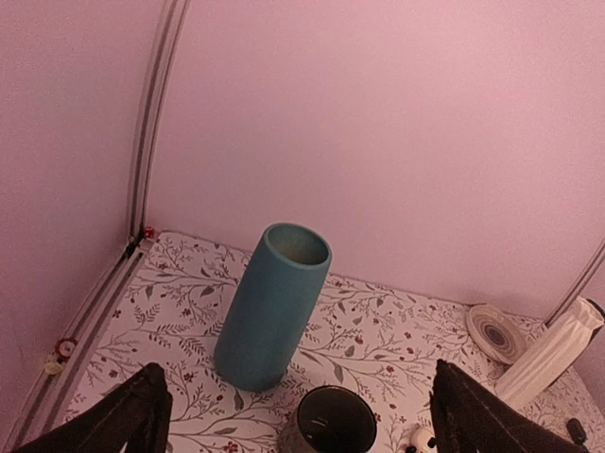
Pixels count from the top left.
> The spot at pixel (522, 28) — depth? No need to be exact.
43 centimeters.
> Estimate the distance from the camera to the spot at pixel (243, 220). No need to be exact.
61 centimeters.
> Identify the one closer to the camera: the spot at pixel (297, 163) or the spot at pixel (255, 360).
The spot at pixel (255, 360).
> Compute the depth of the spot at pixel (134, 153) in camera coordinates. No need to be exact.
50 centimeters.
> The spot at pixel (247, 140) and the spot at pixel (91, 256): which is further from the camera?
The spot at pixel (247, 140).
